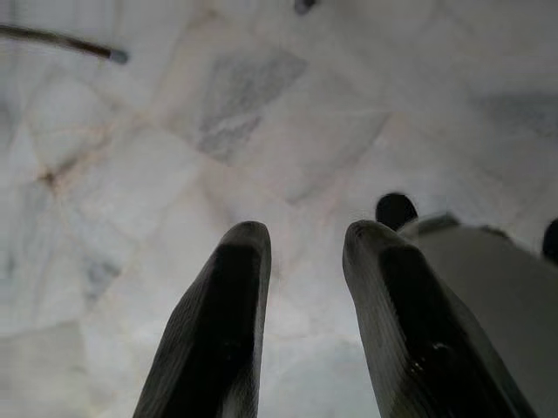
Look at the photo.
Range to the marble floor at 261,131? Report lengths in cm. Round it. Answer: 69
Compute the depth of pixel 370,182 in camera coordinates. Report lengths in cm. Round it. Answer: 65
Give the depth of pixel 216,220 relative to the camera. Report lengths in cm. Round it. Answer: 71
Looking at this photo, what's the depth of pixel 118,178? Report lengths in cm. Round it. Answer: 76
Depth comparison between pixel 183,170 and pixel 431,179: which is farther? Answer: pixel 183,170
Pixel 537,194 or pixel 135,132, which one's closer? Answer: pixel 537,194
